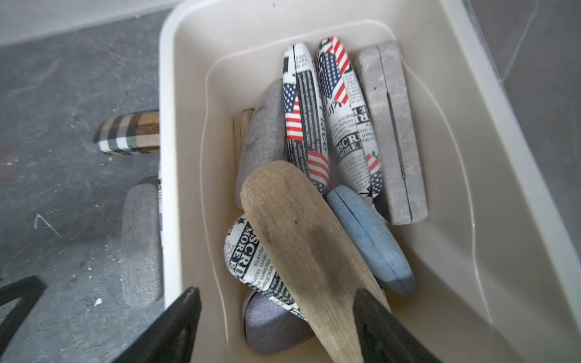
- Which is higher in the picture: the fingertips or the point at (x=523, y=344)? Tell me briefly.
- The fingertips are higher in the picture.
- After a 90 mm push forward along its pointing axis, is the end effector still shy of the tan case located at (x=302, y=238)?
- No.
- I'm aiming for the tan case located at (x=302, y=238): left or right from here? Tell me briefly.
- Right, I think.
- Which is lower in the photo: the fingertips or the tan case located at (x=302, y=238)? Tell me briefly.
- The fingertips are lower in the photo.
